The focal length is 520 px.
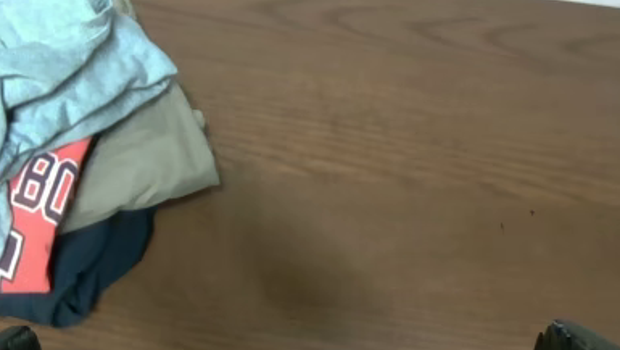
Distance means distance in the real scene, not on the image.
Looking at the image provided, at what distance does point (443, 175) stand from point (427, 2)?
0.282m

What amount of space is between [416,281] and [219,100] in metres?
0.268

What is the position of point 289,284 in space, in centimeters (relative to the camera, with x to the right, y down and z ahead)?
(-1.8, 9.0, 43.4)

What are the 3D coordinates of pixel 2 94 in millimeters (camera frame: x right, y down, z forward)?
(-193, -51, 319)

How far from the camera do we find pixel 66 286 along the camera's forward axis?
36.4 cm

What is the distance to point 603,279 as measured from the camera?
474mm

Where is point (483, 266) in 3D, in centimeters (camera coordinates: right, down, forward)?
(15.2, 8.1, 46.6)

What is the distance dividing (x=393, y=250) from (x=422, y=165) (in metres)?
0.106

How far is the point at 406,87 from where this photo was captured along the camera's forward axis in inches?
23.22

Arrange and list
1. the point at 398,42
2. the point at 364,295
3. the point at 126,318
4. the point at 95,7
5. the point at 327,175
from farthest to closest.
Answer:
the point at 398,42
the point at 327,175
the point at 364,295
the point at 126,318
the point at 95,7

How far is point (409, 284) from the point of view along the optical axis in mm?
447

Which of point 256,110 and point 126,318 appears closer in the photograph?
point 126,318

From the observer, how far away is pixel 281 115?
54.3 cm

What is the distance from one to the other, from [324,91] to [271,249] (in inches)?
7.97

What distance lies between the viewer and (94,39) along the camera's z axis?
0.366 metres

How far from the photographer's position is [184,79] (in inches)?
22.00

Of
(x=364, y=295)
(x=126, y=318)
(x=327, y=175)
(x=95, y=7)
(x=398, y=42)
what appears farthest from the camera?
(x=398, y=42)

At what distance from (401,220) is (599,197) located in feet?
0.691

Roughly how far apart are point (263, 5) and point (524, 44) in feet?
1.085

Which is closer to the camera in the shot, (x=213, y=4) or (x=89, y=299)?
(x=89, y=299)

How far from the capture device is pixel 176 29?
1.993ft

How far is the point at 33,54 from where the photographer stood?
33.5cm

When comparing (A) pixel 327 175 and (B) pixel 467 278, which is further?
(A) pixel 327 175
